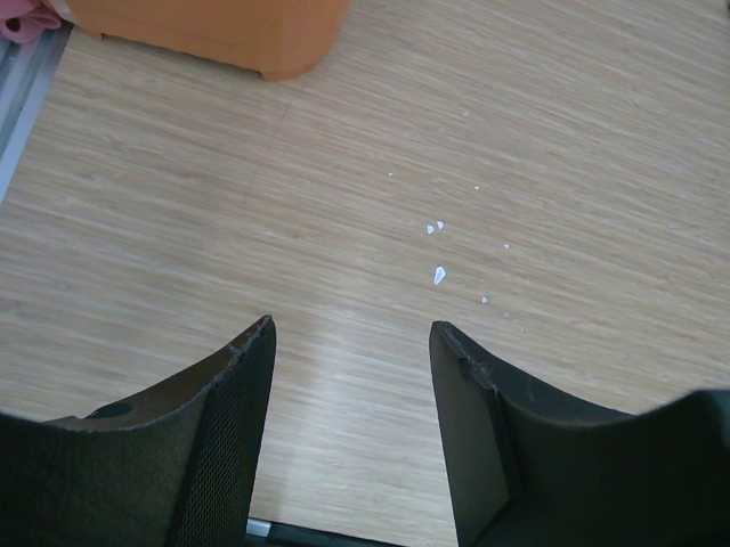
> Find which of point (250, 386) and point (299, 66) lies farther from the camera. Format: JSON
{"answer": "point (299, 66)"}
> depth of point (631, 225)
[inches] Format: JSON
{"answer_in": 17.1}
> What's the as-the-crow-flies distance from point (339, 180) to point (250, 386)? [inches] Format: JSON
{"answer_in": 11.4}
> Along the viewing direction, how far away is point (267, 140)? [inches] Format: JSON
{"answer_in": 14.8}
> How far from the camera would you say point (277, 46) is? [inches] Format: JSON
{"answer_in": 12.8}
